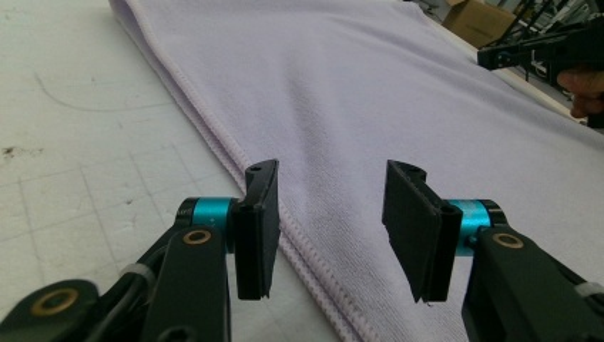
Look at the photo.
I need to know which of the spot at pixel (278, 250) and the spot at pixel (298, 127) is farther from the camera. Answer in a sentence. Given the spot at pixel (278, 250) and the spot at pixel (298, 127), the farther one from the lens is the spot at pixel (298, 127).
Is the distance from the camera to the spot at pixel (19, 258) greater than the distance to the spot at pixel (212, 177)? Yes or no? No.
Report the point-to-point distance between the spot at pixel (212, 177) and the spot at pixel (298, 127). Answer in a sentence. distance from the spot at pixel (212, 177) to the spot at pixel (298, 127) is roughly 67 mm
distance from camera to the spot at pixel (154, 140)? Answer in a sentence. From where the picture was taken, the spot at pixel (154, 140) is about 151 mm away.
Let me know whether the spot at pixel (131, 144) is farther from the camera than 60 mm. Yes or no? Yes.
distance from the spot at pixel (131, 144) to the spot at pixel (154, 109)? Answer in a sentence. In the real scene, the spot at pixel (131, 144) and the spot at pixel (154, 109) are separated by 29 mm, point to point.
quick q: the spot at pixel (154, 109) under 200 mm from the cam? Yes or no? Yes.
